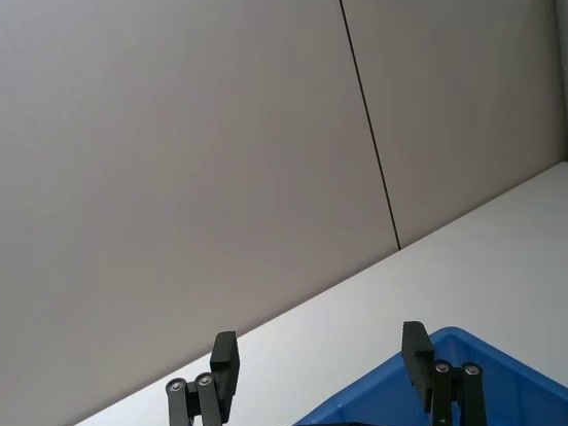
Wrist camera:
### Next, the distance between pixel (168, 160) and pixel (304, 393). [cm]
29.9

### In the actual world, pixel (202, 48) is how far from pixel (117, 362)? [cm]
38.4

### So how far away from us is pixel (202, 48) in this picture? [cm]
47.5

### Report the depth value at pixel (563, 93). [cm]
73.3

### Figure out whether pixel (278, 145) or pixel (304, 393) is nearer the camera.
pixel (304, 393)

### How far away does pixel (310, 320) sit from the point where this was shot? [cm]
53.4

### Determine the distance from pixel (278, 145) to pixel (563, 93). [cm]
58.5

